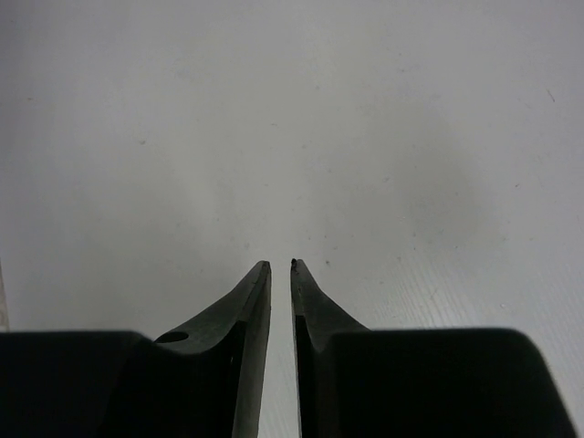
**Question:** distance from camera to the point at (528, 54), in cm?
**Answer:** I'd say 27.9 centimeters.

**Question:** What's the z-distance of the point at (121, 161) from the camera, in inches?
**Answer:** Roughly 10.4 inches.

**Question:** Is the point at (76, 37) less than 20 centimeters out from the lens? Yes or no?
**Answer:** no

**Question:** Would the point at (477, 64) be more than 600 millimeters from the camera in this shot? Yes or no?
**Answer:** no

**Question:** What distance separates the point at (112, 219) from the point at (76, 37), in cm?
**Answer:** Best guess: 16.2 centimeters.

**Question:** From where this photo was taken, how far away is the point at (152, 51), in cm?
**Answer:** The depth is 28.8 centimeters.

